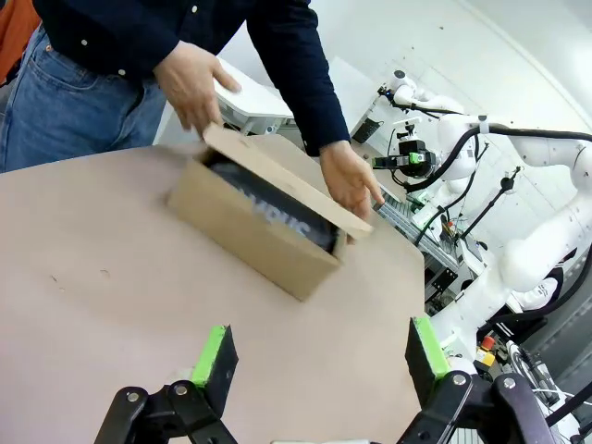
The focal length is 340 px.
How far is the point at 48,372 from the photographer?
7.51 inches

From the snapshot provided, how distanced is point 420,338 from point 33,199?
1.287 feet

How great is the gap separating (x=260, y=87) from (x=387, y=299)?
1240 millimetres

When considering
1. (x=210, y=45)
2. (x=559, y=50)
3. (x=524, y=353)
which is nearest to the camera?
(x=210, y=45)

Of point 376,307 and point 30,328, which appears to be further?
point 376,307

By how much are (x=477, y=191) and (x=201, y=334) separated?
3359 mm

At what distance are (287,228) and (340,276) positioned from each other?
20.0 cm

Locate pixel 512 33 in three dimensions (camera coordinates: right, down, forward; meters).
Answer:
(2.130, -1.908, 2.414)

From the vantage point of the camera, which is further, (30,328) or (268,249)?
(268,249)

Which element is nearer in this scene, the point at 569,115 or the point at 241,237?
the point at 241,237

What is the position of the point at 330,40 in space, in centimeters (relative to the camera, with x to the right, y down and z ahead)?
(33.8, -187.7, 300.0)

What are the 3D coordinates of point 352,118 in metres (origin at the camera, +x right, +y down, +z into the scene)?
(0.380, -0.736, 2.180)

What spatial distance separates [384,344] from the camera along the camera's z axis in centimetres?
49.4

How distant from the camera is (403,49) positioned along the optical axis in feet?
9.420

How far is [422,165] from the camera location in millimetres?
733

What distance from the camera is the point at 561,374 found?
229.6 cm

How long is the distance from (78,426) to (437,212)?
6.385 ft

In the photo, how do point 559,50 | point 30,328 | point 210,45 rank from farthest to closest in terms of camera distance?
point 559,50 → point 210,45 → point 30,328

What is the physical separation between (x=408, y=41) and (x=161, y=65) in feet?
10.431

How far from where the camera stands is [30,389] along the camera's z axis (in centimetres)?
17.0

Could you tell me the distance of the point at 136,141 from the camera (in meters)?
0.599

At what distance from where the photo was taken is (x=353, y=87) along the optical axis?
2.080 m

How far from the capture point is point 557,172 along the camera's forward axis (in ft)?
8.791
